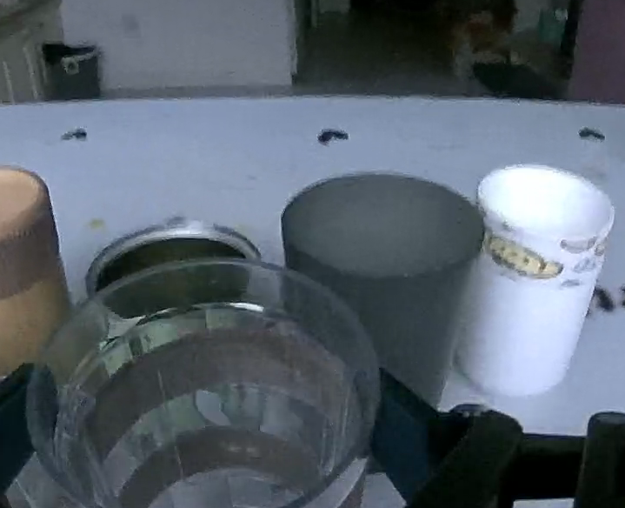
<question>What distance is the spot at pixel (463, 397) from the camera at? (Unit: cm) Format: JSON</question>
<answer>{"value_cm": 30.0}</answer>
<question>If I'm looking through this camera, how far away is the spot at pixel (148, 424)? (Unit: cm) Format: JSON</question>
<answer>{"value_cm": 14.0}</answer>
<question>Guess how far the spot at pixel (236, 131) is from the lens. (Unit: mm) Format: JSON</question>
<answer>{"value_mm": 577}</answer>
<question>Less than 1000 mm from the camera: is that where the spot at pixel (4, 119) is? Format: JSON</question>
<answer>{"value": true}</answer>
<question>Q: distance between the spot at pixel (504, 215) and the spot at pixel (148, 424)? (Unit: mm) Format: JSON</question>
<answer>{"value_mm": 179}</answer>
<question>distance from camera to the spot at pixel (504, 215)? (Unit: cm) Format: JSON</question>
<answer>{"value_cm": 26.4}</answer>
